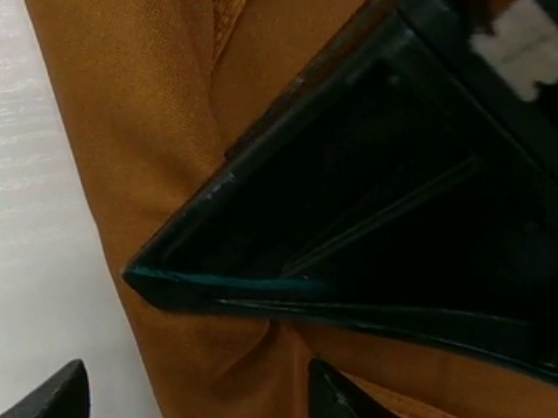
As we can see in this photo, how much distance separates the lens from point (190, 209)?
128mm

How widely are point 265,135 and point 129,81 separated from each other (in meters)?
0.044

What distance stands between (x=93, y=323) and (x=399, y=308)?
77mm

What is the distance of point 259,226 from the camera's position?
12.5 cm

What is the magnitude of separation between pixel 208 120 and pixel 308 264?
45mm

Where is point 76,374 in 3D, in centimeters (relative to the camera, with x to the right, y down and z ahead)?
(-4.2, 3.4, 12.8)

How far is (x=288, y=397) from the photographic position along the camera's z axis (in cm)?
17.3

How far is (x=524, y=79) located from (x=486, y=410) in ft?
0.489

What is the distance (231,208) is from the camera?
0.405 feet

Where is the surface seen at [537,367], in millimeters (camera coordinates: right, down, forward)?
(45, 28, 115)

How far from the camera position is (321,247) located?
0.406 feet

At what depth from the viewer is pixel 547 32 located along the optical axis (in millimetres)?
71

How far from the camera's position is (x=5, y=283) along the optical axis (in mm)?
147

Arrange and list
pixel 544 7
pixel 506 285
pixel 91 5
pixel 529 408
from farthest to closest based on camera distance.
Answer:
pixel 529 408 > pixel 91 5 > pixel 506 285 > pixel 544 7

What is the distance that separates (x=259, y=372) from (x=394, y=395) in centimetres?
4.3

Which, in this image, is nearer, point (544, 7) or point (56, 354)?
point (544, 7)

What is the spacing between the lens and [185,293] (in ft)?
0.453

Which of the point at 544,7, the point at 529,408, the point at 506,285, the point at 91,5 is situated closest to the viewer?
the point at 544,7

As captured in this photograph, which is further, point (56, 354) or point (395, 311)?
point (56, 354)

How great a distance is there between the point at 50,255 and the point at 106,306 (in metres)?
0.019

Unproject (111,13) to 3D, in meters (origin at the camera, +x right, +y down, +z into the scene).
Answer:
(-0.036, -0.041, 0.138)

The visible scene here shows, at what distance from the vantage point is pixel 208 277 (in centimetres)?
13.5

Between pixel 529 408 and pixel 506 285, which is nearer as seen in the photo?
pixel 506 285
